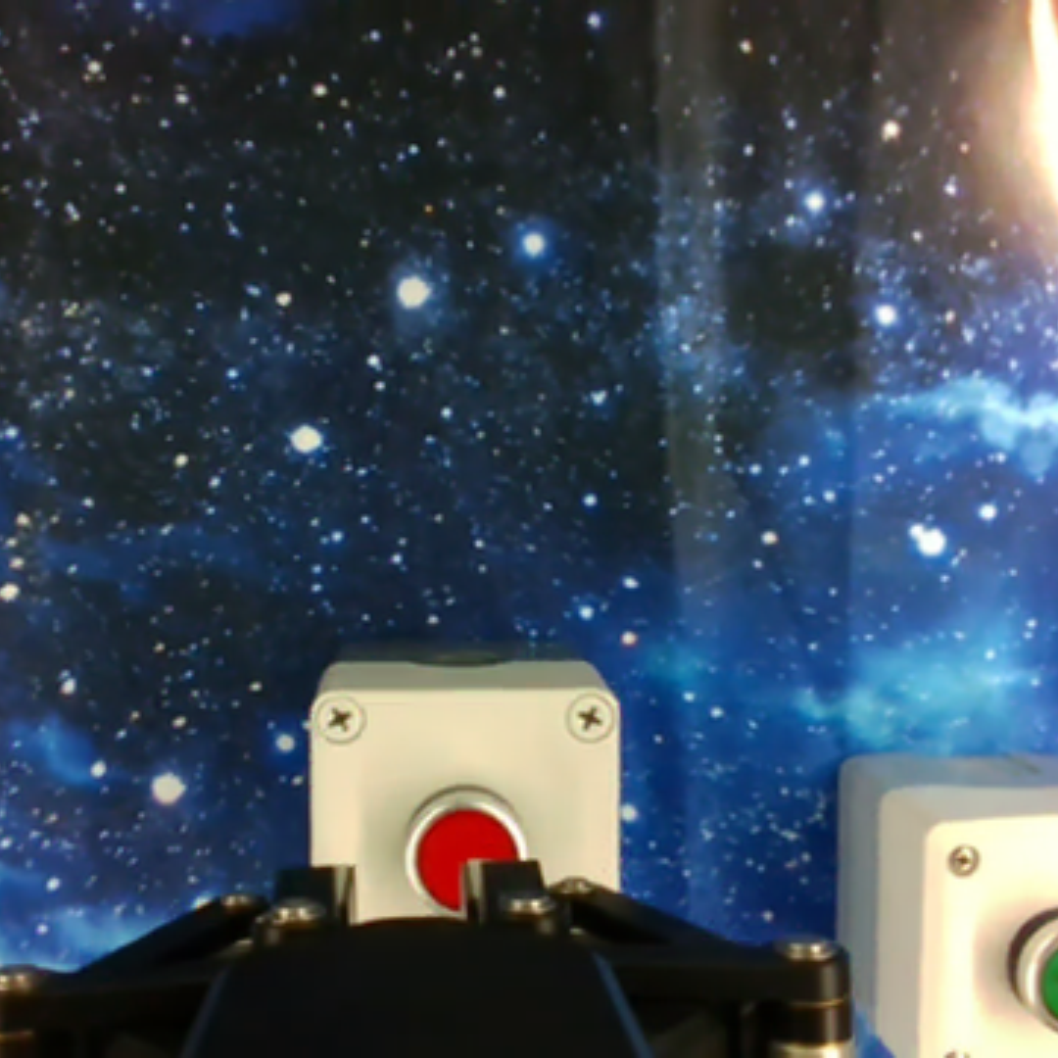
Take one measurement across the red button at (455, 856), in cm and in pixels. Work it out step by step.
Physical size ~ 2.3 cm
Opposite edges: (425, 884), (497, 820)
Apparent size = sqrt((497 - 425)**2 + (884 - 820)**2) = 96 px
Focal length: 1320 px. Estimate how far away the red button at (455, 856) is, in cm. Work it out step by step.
Depth = focal length * physical size / apparent size = 1320 * 2.3 / 96 = 31.6 cm
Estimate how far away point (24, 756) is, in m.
0.404
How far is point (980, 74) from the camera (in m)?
0.388
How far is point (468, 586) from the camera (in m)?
0.400
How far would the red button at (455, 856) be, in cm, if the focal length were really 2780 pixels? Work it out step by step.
Depth = focal length * physical size / apparent size = 2780 * 2.3 / 96 = 66.6 cm
